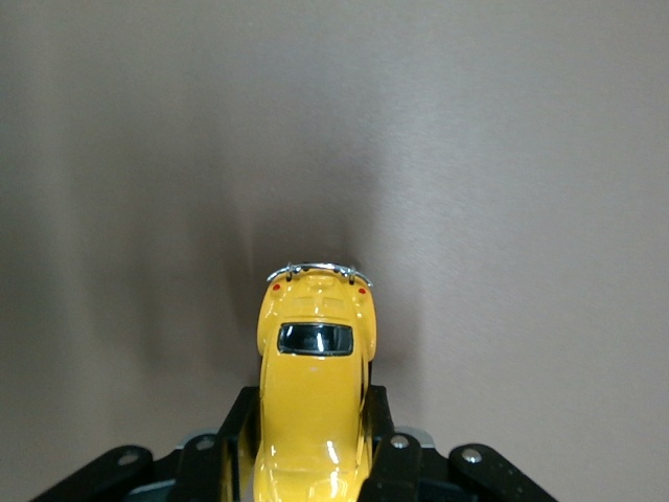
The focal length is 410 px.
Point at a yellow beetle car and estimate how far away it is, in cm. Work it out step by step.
Location: (317, 323)
Opposite edges: (260, 382), (368, 384)
Span in the image = sqrt((368 - 260)^2 + (384 - 382)^2) = 108 px
Actual span: about 3.8 cm
Depth = focal length * actual span / span in the image = 410 * 3.8 / 108 = 14.4 cm
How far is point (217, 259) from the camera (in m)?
0.164
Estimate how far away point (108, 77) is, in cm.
15.3
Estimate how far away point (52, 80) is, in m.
0.153
